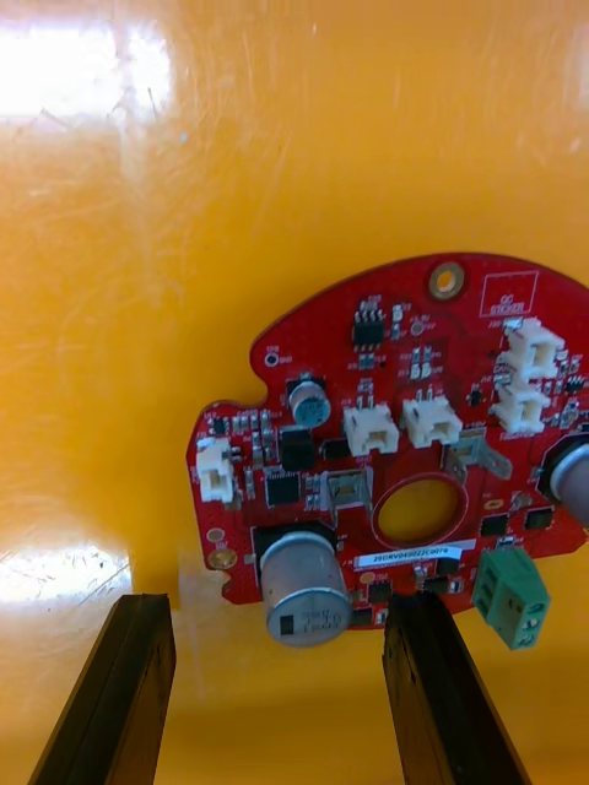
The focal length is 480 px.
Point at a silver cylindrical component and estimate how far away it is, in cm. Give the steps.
Position in the image: (303, 590)
Opposite edges: (263, 595), (343, 583)
Size in the image = √((343 - 263)² + (595 - 583)²) = 81 px
True size ≈ 1.5 cm
Distance from the camera = focal length · true size / size in the image = 480 · 1.5 / 81 = 8.9 cm
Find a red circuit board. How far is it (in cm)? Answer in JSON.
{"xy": [465, 341], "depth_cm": 8.5}
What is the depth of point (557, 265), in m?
0.09
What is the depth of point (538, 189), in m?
0.09
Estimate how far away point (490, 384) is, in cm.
8.9
